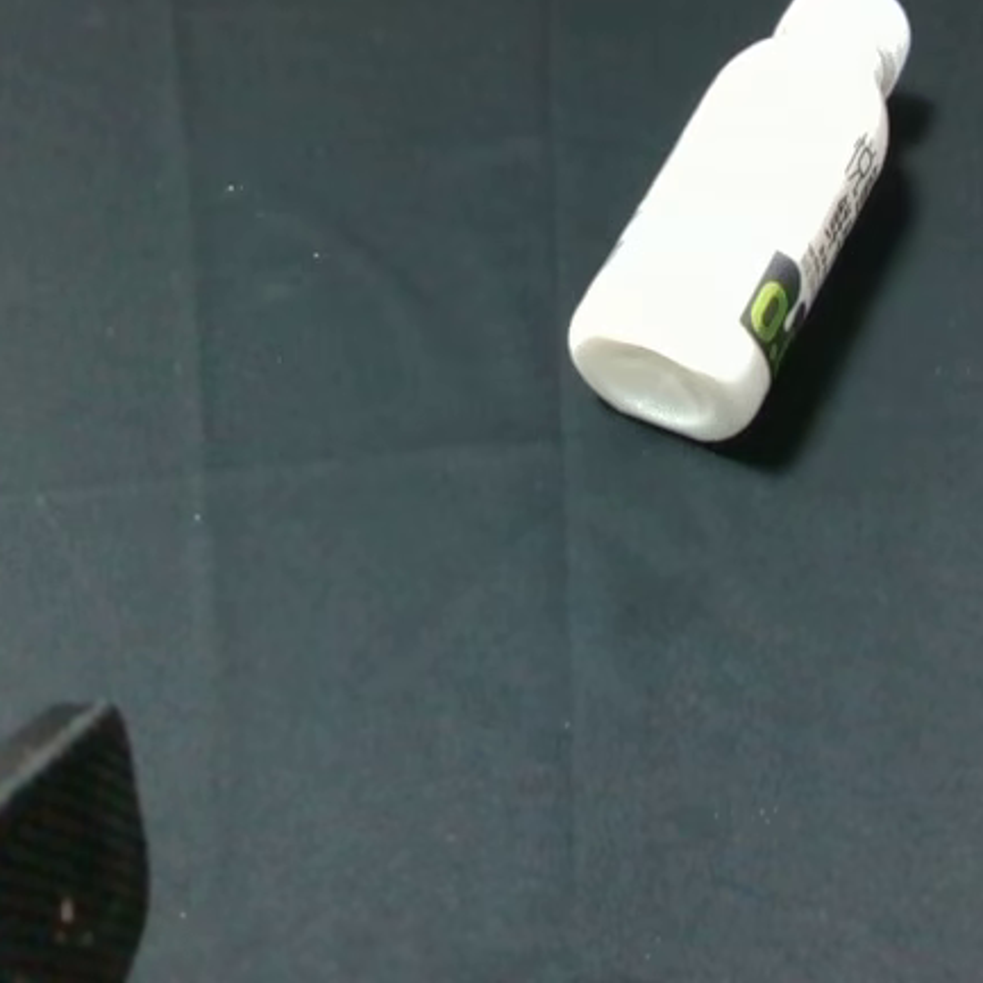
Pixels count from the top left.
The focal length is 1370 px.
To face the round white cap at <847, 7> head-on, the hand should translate 5.7 centimeters right and 3.4 centimeters up.
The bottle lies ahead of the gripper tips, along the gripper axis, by 24.8 centimeters.
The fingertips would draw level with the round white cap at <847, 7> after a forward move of 33.7 centimeters.
